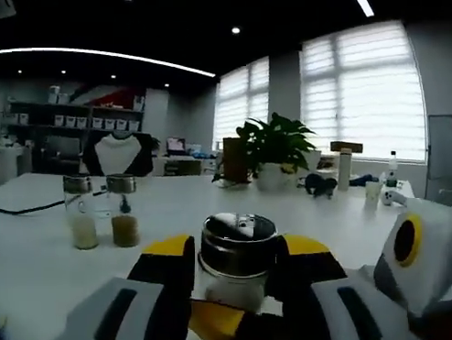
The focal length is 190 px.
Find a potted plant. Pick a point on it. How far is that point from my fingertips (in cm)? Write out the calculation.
Where the fingertips would meet: at (234, 226), depth ≈ 12.4 cm
Potted plant: at (274, 145), depth ≈ 87.4 cm
Ahead = object depth − fingertip depth = 87.4 − 12.4 = 75.0 cm
Right of the fingertips ≈ 17.3 cm
Down from the fingertips ≈ -8.1 cm
Distance = √(ahead² + right² + down²) = √(75.0² + 17.3² + (-8.1)²) = 77.4 cm
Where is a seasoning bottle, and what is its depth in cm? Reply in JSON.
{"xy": [120, 183], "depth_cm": 26.5}
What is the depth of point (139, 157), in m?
1.032
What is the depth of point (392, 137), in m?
1.609
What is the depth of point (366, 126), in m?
1.872
